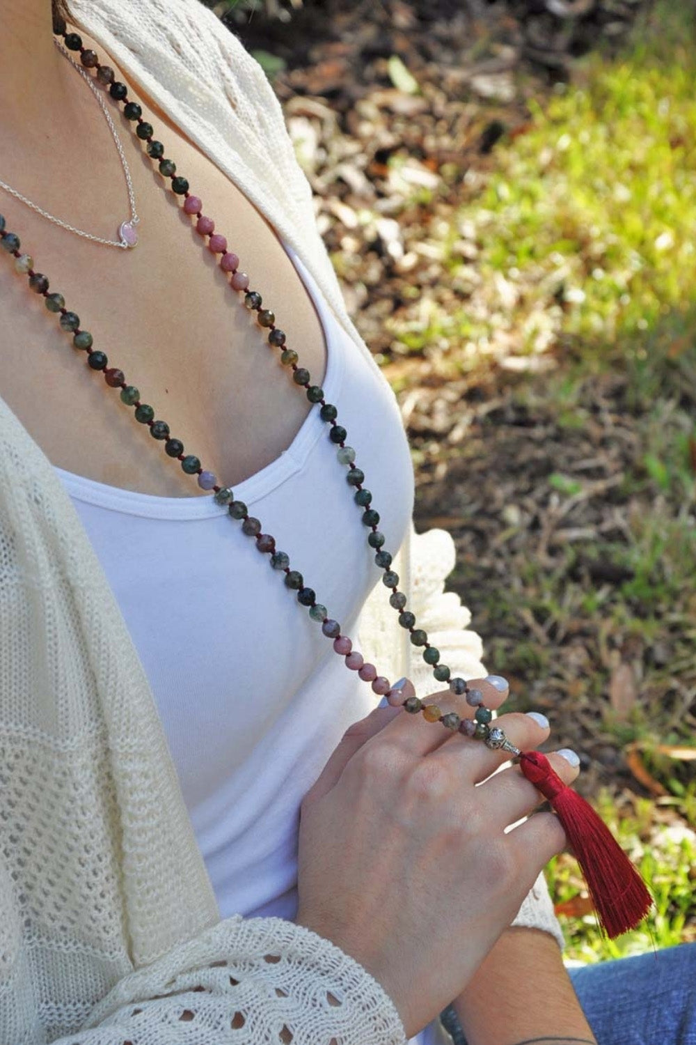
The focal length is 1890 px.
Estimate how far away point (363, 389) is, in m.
0.770
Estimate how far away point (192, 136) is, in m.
0.787
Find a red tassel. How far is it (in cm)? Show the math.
Location: (593, 852)
Edges: (532, 752), (637, 923)
Apparent size = sqrt((637 - 532)^2 + (923 - 752)^2) = 201 px
Physical size: about 7.6 cm
Distance = focal length * physical size / apparent size = 1890 * 7.6 / 201 = 71.5 cm
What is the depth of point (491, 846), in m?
0.684
